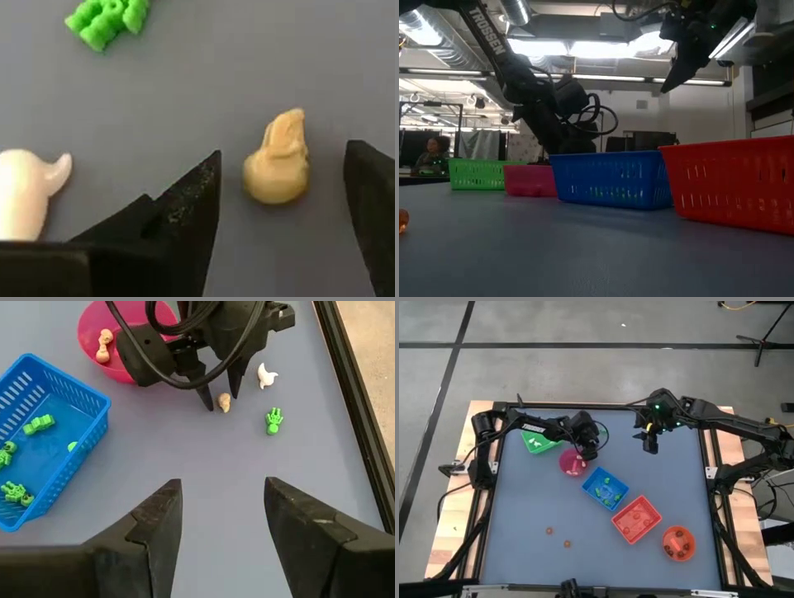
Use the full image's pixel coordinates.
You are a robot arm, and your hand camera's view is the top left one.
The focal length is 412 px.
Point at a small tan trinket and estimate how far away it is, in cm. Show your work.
Position in the image: (275, 165)
Edge pixels: (276, 116), (276, 205)
Size in the image = 205 − 116 = 89 px
Physical size ≈ 2.2 cm
Depth = focal length × physical size ÷ size in the image = 412 × 2.2 ÷ 89 = 10.2 cm
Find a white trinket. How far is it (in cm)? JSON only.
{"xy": [13, 187], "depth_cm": 10.0}
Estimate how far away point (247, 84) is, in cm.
11.7
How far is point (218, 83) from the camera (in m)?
0.117
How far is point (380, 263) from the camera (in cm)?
8.4
